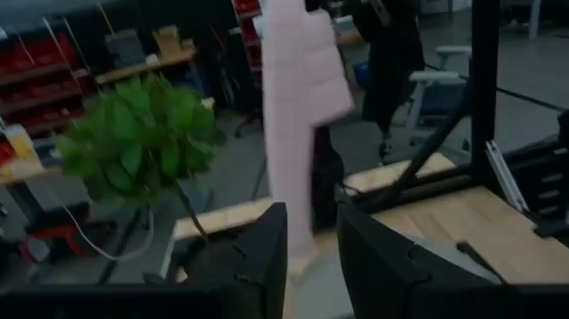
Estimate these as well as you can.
The camera is separated from the spot at [194, 238] by 0.81 metres.
The camera is separated from the spot at [364, 132] by 3.22 metres.
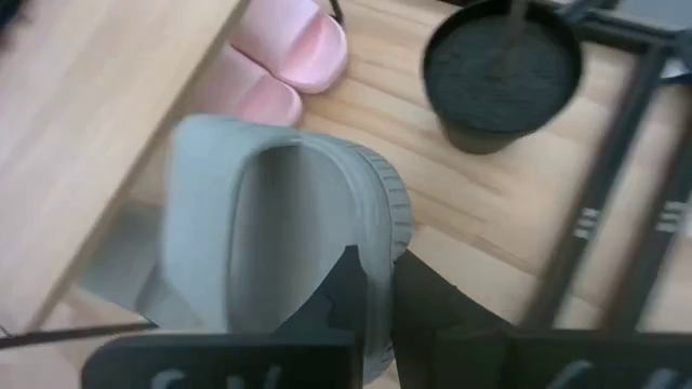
The camera is separated from the spot at [41, 299] by 0.25 metres.
The camera is separated from the spot at [408, 290] by 0.08 metres.
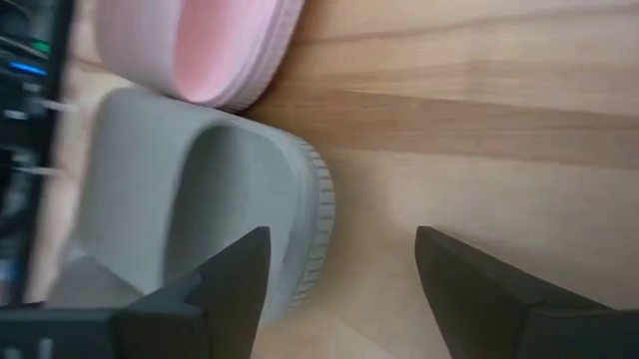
The camera is separated from the spot at [506, 255] by 0.10 metres.
The camera is separated from the spot at [142, 322] by 0.04 metres.
